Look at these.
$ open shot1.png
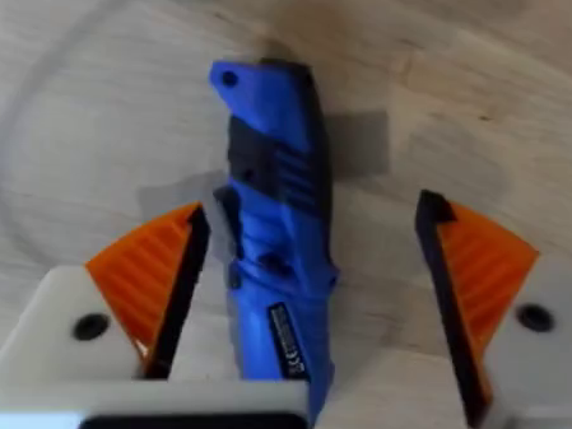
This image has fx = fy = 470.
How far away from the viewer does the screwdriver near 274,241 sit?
Approx. 8.7 inches

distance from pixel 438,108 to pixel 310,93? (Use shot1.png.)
Approx. 3.5 inches

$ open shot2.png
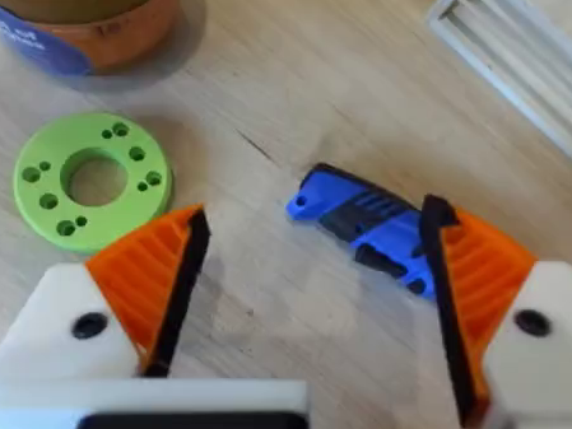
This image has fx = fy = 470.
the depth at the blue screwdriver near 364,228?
Approx. 11.6 inches

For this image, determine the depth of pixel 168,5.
Approx. 11.5 inches

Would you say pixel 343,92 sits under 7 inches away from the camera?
No

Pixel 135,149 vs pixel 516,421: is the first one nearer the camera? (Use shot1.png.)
No

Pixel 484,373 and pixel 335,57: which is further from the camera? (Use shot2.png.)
Pixel 335,57

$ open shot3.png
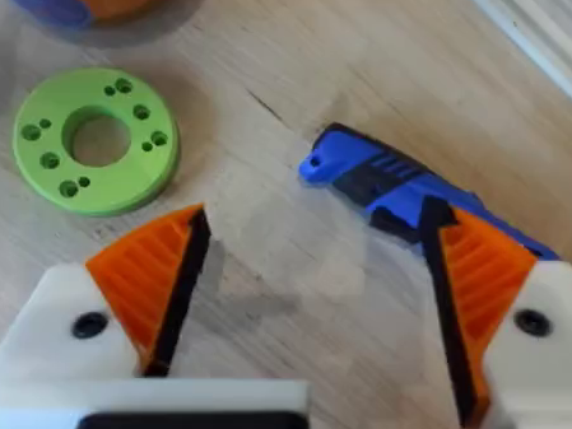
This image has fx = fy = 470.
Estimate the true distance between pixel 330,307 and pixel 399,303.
Approx. 1.9 inches

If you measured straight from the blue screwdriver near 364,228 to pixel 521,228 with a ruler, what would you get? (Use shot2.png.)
Approx. 6.3 inches

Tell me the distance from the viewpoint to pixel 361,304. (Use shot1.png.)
Approx. 11.4 inches

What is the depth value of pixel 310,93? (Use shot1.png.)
Approx. 8.2 inches

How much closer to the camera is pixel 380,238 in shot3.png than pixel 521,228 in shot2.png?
2.0 inches

